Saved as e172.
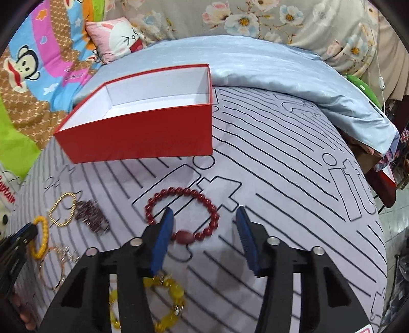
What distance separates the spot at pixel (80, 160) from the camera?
187 millimeters
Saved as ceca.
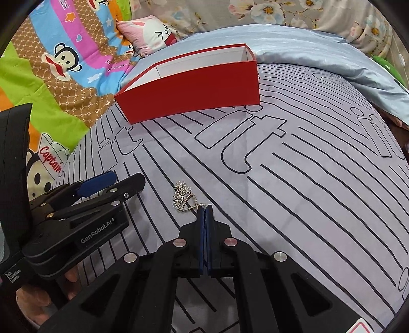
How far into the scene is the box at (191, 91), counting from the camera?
199 millimeters
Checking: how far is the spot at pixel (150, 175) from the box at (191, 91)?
126 millimeters
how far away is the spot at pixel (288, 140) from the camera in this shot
151 millimeters
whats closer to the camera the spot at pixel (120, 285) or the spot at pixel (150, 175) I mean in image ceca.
the spot at pixel (120, 285)
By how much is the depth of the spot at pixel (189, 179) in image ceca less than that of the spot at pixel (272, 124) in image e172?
65 millimeters
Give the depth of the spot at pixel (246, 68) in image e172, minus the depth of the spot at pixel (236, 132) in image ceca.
145 millimeters
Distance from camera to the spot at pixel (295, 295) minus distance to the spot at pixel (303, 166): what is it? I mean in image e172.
-82 millimeters
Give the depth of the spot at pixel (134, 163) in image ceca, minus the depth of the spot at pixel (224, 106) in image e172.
-62 millimeters
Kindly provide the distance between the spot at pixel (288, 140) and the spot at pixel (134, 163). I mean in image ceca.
188 millimeters
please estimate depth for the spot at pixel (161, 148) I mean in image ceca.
194 millimeters
